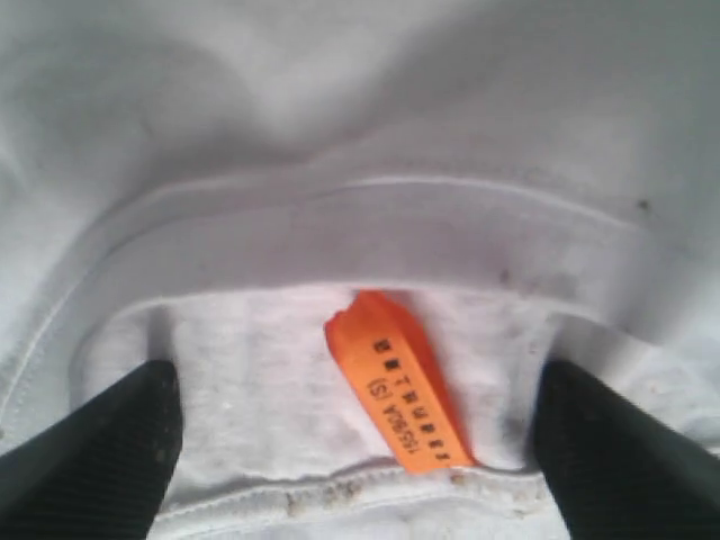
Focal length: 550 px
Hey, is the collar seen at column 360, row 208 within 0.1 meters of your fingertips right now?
yes
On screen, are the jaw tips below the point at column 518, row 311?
yes
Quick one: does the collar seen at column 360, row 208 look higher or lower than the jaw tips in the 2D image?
higher
